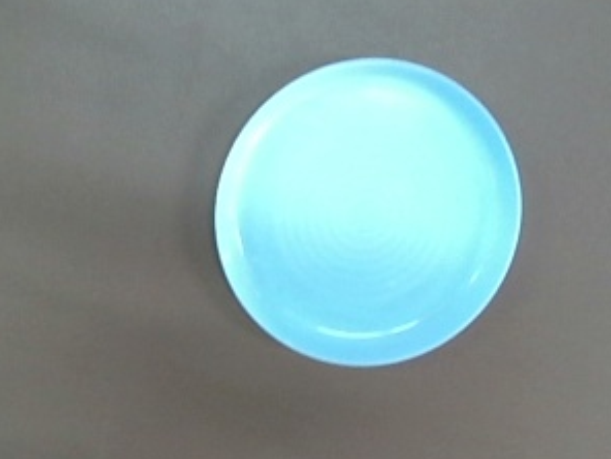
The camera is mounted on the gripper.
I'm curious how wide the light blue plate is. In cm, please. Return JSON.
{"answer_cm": 18.6}
